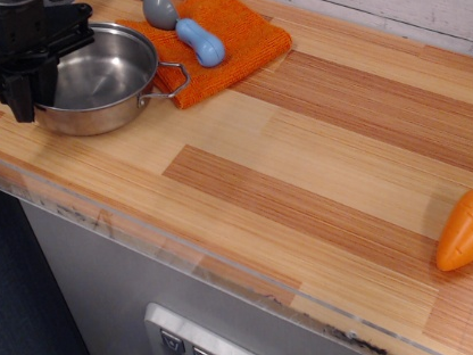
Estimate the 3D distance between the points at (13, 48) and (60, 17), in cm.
4.2
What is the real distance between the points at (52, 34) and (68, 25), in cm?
1.3
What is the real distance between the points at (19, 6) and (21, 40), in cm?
3.4
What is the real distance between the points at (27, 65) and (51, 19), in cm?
3.3
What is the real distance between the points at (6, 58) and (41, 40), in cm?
2.4
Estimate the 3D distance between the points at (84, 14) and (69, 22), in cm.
1.2
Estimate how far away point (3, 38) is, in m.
0.40
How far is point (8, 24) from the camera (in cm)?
39.5
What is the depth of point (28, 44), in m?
0.42
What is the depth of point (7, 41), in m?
0.40
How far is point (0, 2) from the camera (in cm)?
37.7
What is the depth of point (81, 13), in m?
0.45
